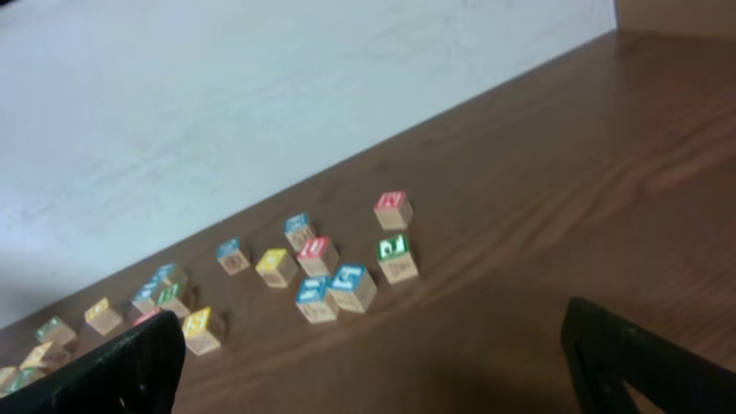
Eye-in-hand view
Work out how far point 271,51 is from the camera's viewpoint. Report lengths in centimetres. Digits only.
52.8
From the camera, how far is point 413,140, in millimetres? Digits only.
582
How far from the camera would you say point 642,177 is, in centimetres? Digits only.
33.7
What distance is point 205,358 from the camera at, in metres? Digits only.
0.375
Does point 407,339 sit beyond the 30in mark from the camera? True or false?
false
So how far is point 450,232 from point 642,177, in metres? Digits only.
0.180
